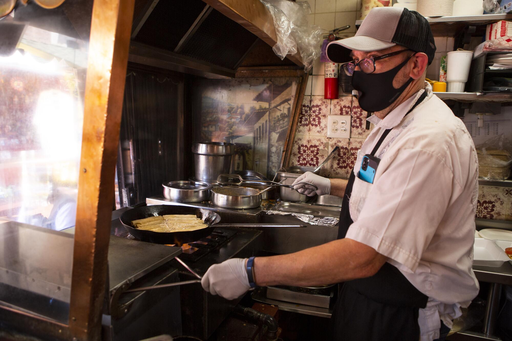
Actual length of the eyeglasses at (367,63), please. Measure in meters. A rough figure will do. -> 0.18 m.
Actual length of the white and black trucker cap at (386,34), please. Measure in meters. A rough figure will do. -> 0.24 m.
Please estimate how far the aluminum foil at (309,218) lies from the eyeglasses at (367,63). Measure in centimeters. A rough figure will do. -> 72 cm.
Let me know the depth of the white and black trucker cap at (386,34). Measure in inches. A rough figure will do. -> 39 in.
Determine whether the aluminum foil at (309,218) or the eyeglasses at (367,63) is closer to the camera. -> The eyeglasses.
